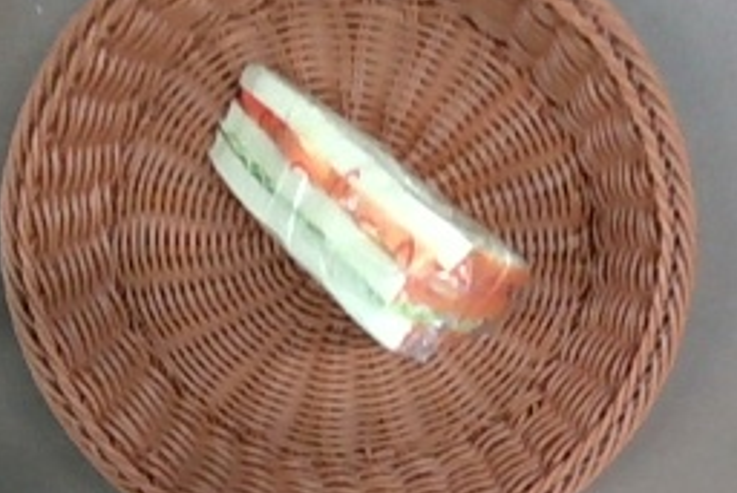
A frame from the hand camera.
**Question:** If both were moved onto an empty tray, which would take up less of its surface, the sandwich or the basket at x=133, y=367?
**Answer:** The sandwich

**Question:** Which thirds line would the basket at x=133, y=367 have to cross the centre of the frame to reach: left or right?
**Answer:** Right

